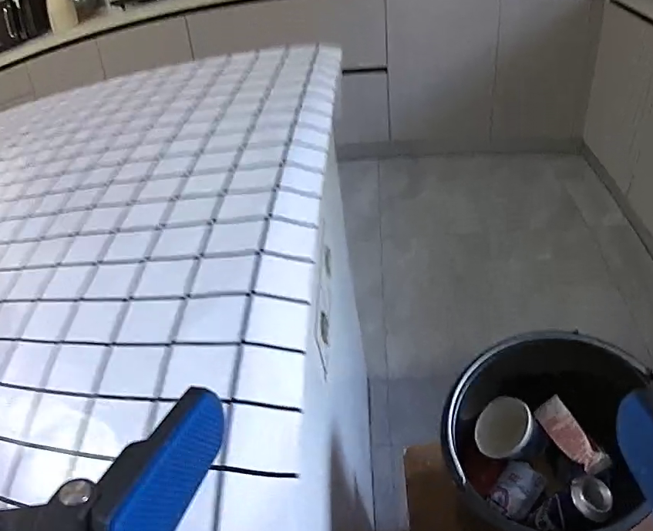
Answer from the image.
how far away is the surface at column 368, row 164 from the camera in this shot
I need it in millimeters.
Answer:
1958mm
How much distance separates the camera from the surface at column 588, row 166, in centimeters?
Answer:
178.6cm
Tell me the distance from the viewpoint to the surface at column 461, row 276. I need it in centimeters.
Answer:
143.4cm
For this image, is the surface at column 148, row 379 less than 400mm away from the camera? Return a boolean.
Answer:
true
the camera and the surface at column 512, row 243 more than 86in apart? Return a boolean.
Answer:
false
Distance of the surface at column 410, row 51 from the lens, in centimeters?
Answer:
163.1cm
